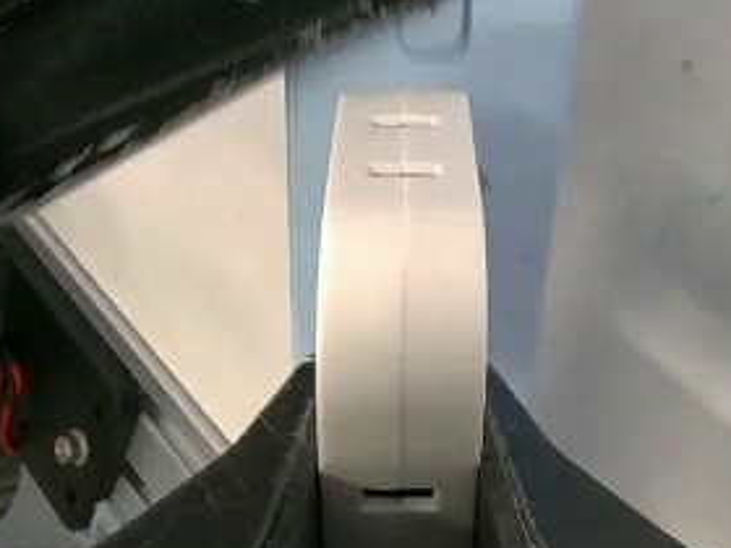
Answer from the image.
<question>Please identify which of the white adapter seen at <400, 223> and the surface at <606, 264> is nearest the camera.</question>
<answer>the white adapter seen at <400, 223></answer>
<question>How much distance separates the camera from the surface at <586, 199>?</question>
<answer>23.2 cm</answer>
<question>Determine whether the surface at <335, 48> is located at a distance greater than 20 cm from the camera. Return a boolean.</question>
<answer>false</answer>
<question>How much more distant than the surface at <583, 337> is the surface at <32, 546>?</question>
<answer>19.1 cm</answer>
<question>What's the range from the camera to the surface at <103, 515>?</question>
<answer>38.5 cm</answer>
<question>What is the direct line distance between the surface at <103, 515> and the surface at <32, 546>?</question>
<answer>6.2 cm</answer>
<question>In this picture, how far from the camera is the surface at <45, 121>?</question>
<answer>14.2 cm</answer>
